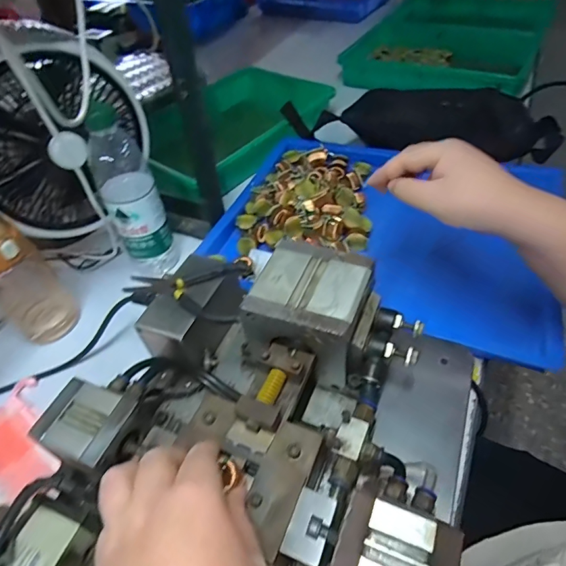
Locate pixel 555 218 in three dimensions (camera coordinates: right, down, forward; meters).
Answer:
(0.218, -0.052, 0.337)

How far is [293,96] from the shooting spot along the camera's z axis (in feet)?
2.77

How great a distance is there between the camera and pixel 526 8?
1.02 m

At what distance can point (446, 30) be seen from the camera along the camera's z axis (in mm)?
958

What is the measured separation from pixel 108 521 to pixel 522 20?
1.32 metres

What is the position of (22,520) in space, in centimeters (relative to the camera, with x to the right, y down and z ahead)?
(-19.0, 17.3, 30.9)

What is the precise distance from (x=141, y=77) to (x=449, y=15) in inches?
29.99

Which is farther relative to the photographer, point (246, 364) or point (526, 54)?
point (526, 54)

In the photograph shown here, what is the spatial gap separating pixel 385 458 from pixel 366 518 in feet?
0.23

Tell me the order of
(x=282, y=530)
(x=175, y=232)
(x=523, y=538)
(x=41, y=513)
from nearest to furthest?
(x=282, y=530) → (x=41, y=513) → (x=523, y=538) → (x=175, y=232)

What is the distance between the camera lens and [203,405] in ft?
1.10

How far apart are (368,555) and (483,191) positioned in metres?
0.28

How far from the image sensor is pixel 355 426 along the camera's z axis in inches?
12.72

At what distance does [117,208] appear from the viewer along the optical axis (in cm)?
50.1

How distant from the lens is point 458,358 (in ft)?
1.35

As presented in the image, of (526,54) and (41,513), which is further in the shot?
(526,54)

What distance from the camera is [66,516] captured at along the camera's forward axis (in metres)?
0.31

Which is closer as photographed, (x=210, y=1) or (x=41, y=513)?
(x=41, y=513)

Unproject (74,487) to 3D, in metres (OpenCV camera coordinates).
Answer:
(-0.146, 0.143, 0.296)

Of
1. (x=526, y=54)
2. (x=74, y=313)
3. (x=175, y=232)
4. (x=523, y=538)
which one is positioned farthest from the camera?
(x=526, y=54)

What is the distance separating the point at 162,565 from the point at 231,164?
0.58m

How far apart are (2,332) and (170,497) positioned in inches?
18.47

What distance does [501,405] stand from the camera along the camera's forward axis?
1116 millimetres
